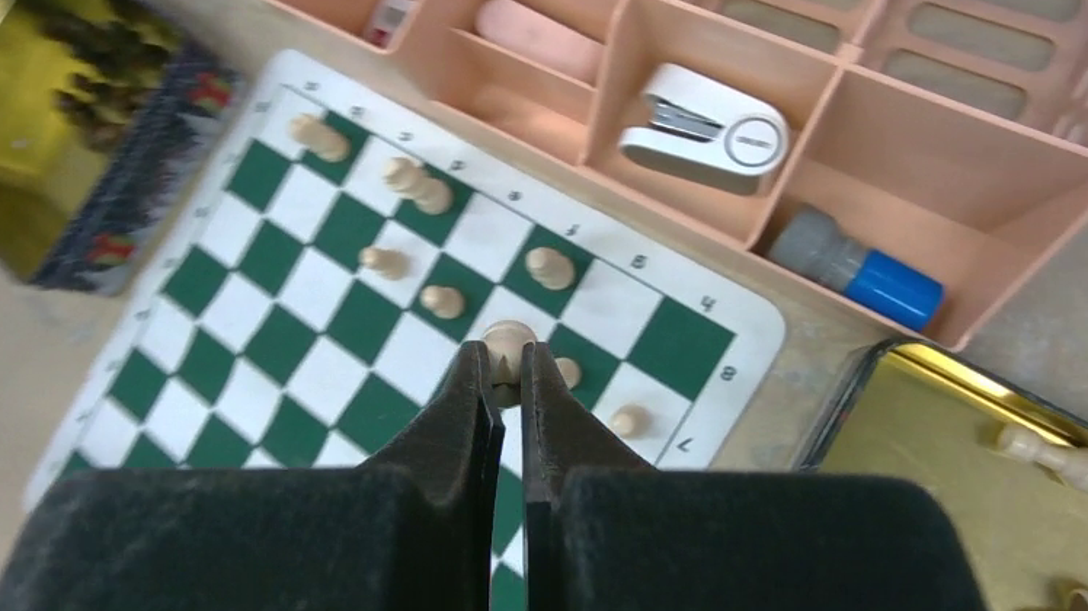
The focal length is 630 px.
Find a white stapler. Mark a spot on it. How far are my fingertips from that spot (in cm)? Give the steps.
Where the fingertips would meet: pixel (508, 355), depth ≈ 15.0 cm
White stapler: pixel (710, 141), depth ≈ 25.5 cm
Forward = object depth - fingertip depth = 25.5 - 15.0 = 10.5 cm
Right of the fingertips ≈ 8.0 cm
Down from the fingertips ≈ -7.6 cm
Straight-line distance = √(forward² + right² + down²) = √(10.5² + 8.0² + (-7.6)²) = 15.2 cm
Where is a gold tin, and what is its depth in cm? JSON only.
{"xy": [921, 412], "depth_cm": 25.9}
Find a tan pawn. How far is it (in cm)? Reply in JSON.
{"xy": [381, 259], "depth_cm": 32.4}
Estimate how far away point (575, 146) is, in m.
0.311
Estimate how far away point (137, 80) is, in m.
0.407
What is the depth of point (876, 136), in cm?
23.5
